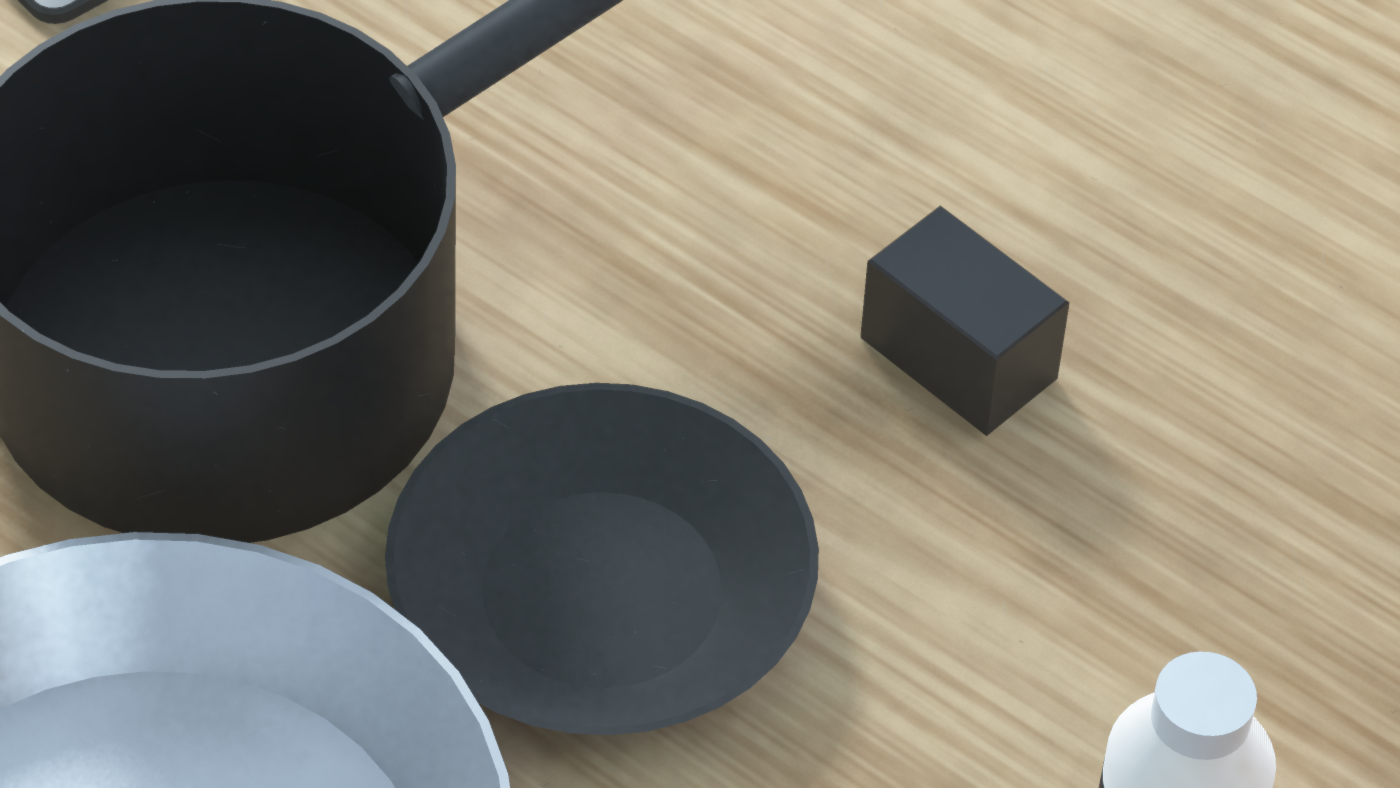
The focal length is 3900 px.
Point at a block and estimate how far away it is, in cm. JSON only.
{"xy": [963, 319], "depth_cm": 133.7}
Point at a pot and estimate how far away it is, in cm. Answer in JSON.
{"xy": [234, 254], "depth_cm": 139.9}
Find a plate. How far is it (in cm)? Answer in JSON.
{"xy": [604, 557], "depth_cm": 132.0}
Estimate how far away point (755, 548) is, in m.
1.315
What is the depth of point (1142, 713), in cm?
117.7
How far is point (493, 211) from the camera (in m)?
1.420
